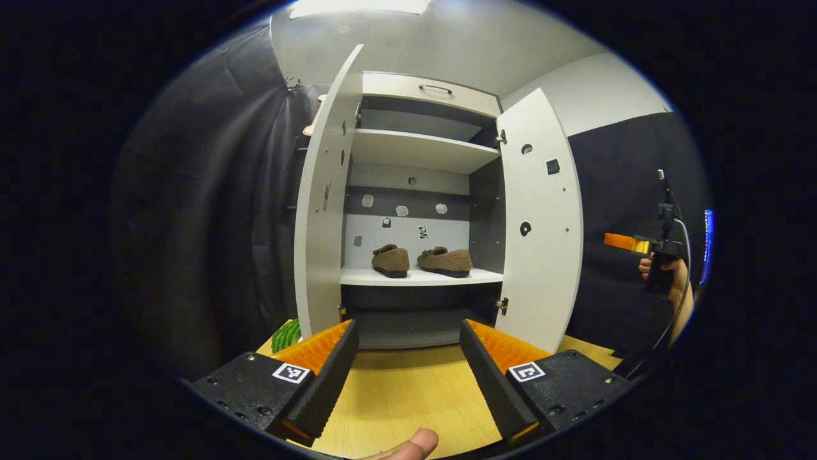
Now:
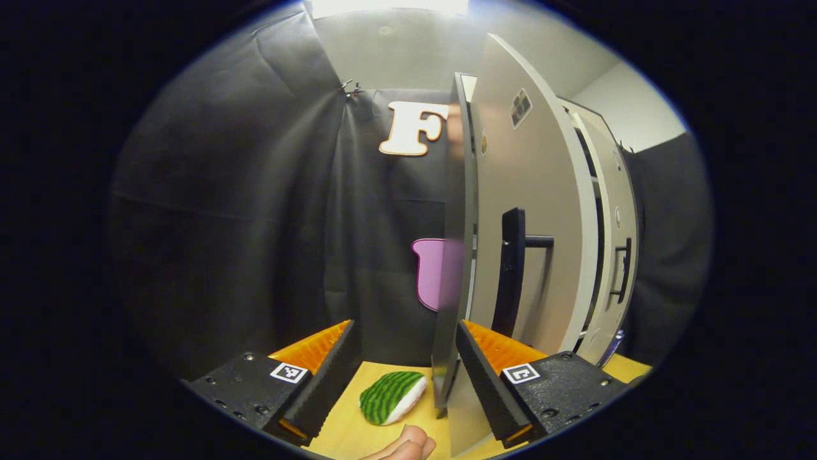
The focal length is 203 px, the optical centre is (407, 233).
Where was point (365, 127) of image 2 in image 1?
[297, 115]
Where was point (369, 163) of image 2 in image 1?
[295, 144]
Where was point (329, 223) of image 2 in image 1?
[258, 190]
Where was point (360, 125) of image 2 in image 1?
[294, 114]
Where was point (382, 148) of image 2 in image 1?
[305, 131]
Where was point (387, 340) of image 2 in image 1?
hidden
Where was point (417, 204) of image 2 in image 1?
hidden
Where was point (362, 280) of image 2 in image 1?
[281, 238]
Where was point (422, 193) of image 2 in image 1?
hidden
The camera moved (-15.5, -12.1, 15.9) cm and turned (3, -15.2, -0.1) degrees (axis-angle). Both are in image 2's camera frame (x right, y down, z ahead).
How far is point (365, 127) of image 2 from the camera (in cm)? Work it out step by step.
Match in image 1: (297, 115)
Lens distortion: too large to triangulate
Depth by eye ≈ 70.9 cm
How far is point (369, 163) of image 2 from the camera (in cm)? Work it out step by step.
Match in image 1: (295, 144)
Lens distortion: too large to triangulate
Depth by eye ≈ 69.1 cm
